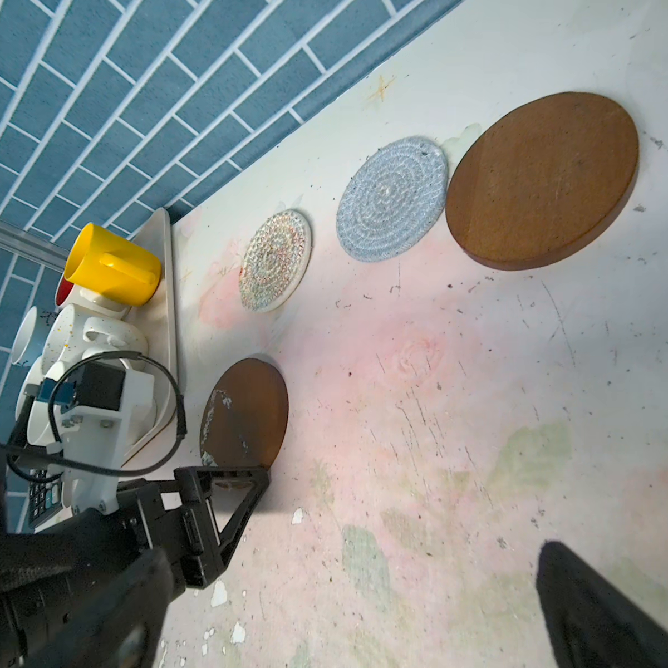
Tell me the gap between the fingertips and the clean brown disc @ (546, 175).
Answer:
9.3 inches
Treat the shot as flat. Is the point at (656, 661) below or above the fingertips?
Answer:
below
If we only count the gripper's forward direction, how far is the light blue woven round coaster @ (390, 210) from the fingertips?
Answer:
10.3 inches
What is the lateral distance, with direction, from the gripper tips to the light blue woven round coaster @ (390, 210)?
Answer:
right by 1.5 inches
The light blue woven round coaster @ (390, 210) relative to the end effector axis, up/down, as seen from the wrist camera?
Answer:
up by 1.7 inches
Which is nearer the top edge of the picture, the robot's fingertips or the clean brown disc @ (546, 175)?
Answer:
the clean brown disc @ (546, 175)
